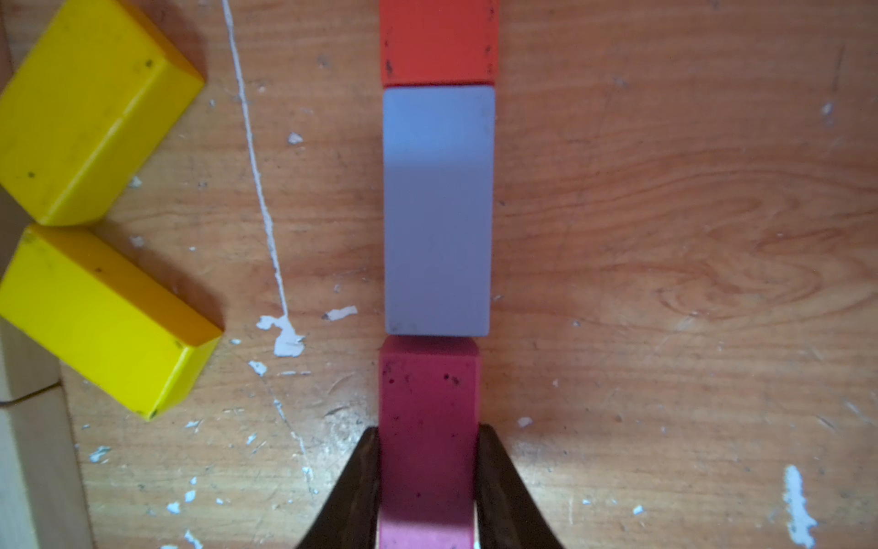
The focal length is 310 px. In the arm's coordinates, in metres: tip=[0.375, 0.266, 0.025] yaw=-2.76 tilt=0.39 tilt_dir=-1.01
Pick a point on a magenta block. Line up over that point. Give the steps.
Magenta block: pixel (428, 394)
Spot straight below the gripper: (431, 443)
Error right in the image ≈ 0.000 m
Error up in the image ≈ 0.021 m
Image right, in the arm's axes = (cos(yaw), sin(yaw)) = (cos(-2.76), sin(-2.76)) = (-0.928, -0.372)
Image up, in the arm's axes = (-sin(yaw), cos(yaw)) = (0.372, -0.928)
Move = error right × image right + error up × image up = 0.000 × (-0.928, -0.372) + 0.021 × (0.372, -0.928) = (0.008, -0.019) m
New position = tip + move = (0.375, 0.266) + (0.008, -0.019) = (0.383, 0.247) m
Length of the move = √(0.008² + (-0.019)²) = 0.021 m
Lined up already (within 0.02 m)? 0.021 ≥ 0.02, so no
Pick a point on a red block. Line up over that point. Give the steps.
Red block: pixel (440, 42)
Spot straight below the gripper: (431, 443)
Error right in the image ≈ 0.002 m
Error up in the image ≈ 0.104 m
Image right, in the arm's axes = (cos(yaw), sin(yaw)) = (cos(-2.76), sin(-2.76)) = (-0.928, -0.372)
Image up, in the arm's axes = (-sin(yaw), cos(yaw)) = (0.372, -0.928)
Move = error right × image right + error up × image up = 0.002 × (-0.928, -0.372) + 0.104 × (0.372, -0.928) = (0.037, -0.097) m
New position = tip + move = (0.375, 0.266) + (0.037, -0.097) = (0.412, 0.169) m
Length of the move = √(0.037² + (-0.097)²) = 0.104 m
Lined up already (within 0.02 m)? 0.104 ≥ 0.02, so no
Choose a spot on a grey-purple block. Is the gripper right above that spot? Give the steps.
Grey-purple block: pixel (437, 209)
Spot straight below the gripper: (431, 443)
Error right in the image ≈ 0.002 m
Error up in the image ≈ 0.066 m
Image right, in the arm's axes = (cos(yaw), sin(yaw)) = (cos(-2.76), sin(-2.76)) = (-0.928, -0.372)
Image up, in the arm's axes = (-sin(yaw), cos(yaw)) = (0.372, -0.928)
Move = error right × image right + error up × image up = 0.002 × (-0.928, -0.372) + 0.066 × (0.372, -0.928) = (0.023, -0.062) m
New position = tip + move = (0.375, 0.266) + (0.023, -0.062) = (0.398, 0.204) m
Length of the move = √(0.023² + (-0.062)²) = 0.066 m
Lined up (within 0.02 m)? 0.066 ≥ 0.02, so no
